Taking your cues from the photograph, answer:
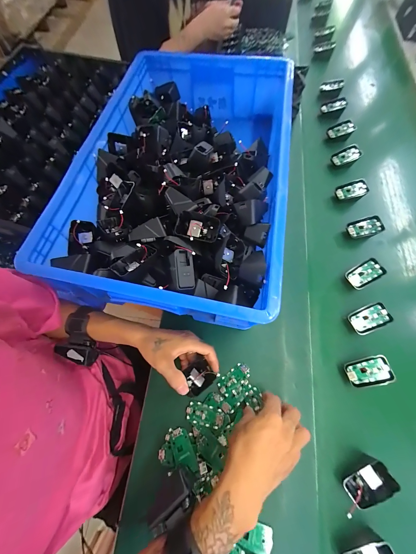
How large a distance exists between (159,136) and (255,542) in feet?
2.422

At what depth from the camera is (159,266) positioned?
0.362 m

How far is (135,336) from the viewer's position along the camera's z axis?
0.347 meters

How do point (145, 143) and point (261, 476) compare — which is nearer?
point (261, 476)

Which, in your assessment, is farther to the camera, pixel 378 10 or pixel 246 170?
pixel 378 10

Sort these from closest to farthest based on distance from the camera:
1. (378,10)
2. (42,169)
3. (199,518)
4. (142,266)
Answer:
1. (199,518)
2. (142,266)
3. (42,169)
4. (378,10)

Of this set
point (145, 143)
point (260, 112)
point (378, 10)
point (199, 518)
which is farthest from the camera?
point (378, 10)

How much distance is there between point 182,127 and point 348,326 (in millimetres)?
622

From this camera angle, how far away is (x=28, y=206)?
0.512m

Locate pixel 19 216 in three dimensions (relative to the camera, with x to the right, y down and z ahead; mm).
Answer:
(-442, -143, 501)

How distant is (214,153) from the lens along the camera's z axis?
51.1cm

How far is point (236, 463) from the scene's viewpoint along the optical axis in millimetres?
262

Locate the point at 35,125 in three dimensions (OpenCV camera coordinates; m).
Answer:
(-0.477, -0.420, 0.588)

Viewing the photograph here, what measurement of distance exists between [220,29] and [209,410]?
1139mm

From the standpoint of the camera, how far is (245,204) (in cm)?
35.3

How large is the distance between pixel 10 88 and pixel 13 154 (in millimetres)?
373

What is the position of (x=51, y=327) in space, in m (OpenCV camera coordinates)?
(-0.257, 0.082, 0.352)

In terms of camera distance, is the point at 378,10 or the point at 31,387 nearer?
the point at 31,387

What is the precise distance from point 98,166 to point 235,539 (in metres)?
0.600

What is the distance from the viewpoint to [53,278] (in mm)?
309

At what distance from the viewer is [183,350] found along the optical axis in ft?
1.125

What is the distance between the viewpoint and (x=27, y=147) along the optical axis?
571 millimetres

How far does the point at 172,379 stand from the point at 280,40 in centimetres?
123.7
